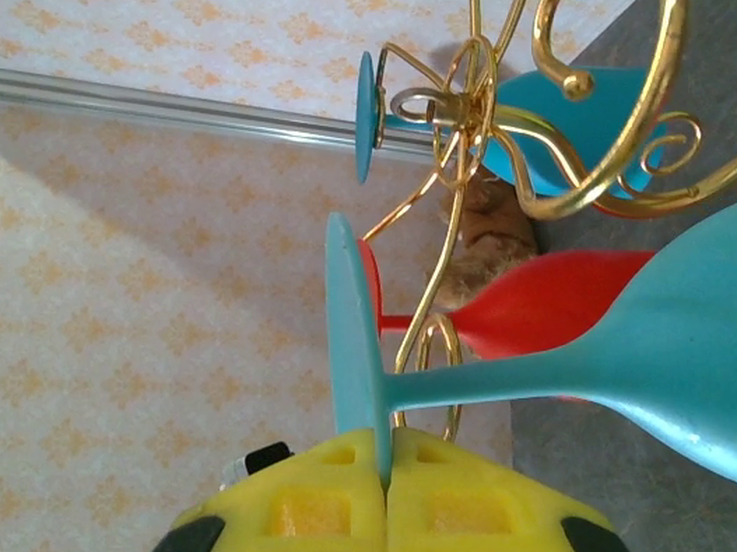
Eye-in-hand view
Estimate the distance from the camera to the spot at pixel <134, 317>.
around 76.3 cm
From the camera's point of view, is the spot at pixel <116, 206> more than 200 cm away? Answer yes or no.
no
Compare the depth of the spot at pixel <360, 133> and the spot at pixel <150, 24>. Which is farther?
the spot at pixel <150, 24>
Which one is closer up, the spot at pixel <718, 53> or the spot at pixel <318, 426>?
the spot at pixel <718, 53>
